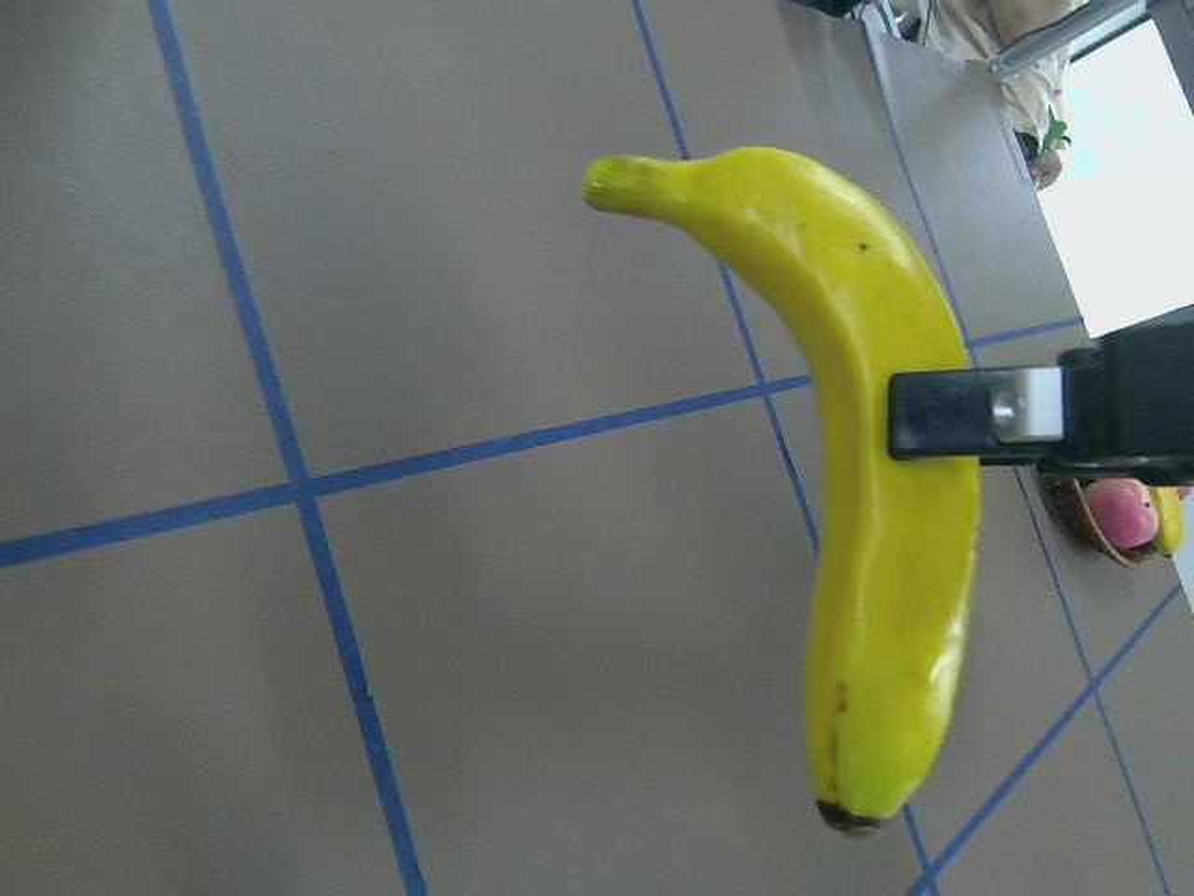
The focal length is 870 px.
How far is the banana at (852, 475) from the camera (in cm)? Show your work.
True size: about 16.5 cm
Edge pixels: (728, 152), (947, 721)
Size in pixels = sqrt((947 - 728)^2 + (721 - 152)^2) = 610 px
Distance = focal length * true size / size in pixels = 870 * 16.5 / 610 = 23.5 cm
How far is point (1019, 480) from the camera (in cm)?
95.7
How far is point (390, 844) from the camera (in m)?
0.404
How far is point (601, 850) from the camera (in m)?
0.478
